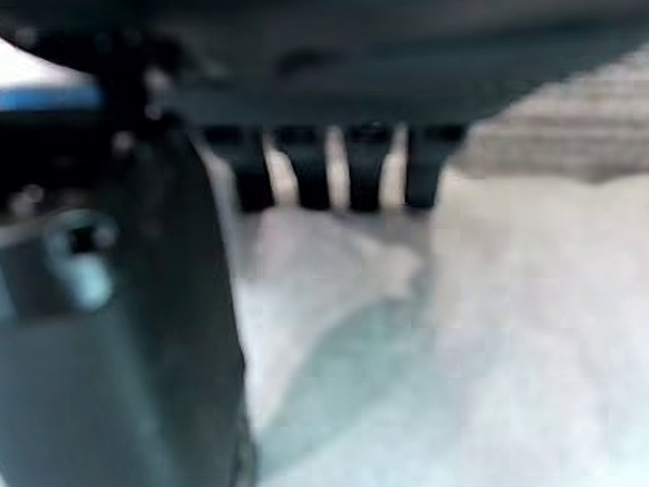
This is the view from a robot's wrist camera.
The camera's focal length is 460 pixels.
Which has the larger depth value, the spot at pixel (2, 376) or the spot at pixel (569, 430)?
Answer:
The spot at pixel (569, 430).
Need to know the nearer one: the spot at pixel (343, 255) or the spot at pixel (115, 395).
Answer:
The spot at pixel (115, 395).
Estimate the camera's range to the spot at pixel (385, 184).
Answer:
Approximately 15.2 cm.
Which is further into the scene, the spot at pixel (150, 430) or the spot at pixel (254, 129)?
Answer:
The spot at pixel (254, 129).
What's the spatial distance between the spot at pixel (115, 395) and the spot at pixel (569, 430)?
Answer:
Approximately 12.8 cm.
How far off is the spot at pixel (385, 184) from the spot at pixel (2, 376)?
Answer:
Approximately 11.2 cm.
